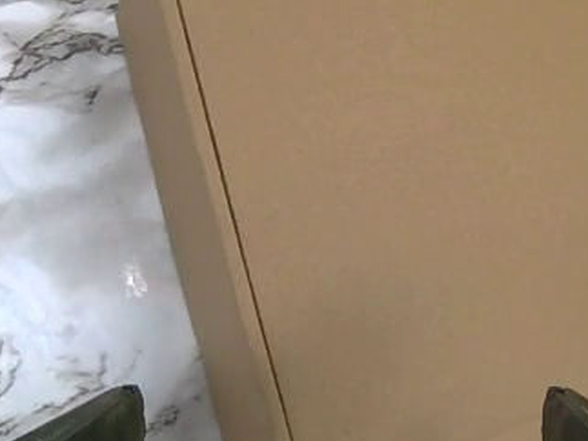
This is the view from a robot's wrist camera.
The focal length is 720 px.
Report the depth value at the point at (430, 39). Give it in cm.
24.8 centimetres
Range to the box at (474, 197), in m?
0.239 metres
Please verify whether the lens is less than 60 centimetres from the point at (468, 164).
yes
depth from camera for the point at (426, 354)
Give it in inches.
8.6 inches
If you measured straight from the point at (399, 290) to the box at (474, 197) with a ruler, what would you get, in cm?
4.5 centimetres
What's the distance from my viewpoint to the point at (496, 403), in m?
0.222 metres
